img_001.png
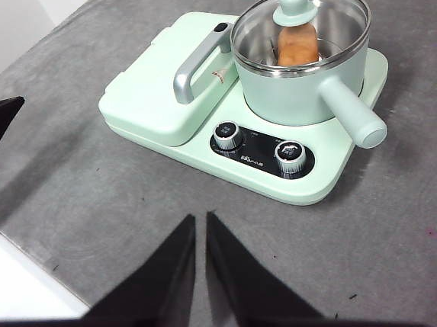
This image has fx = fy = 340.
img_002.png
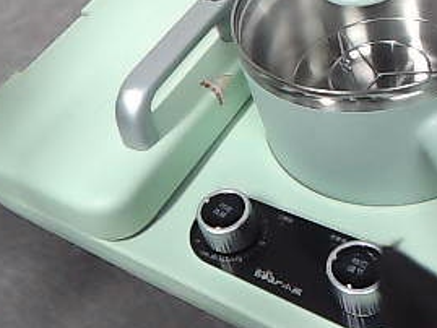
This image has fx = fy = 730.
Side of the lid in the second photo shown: right.
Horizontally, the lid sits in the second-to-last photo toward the left.
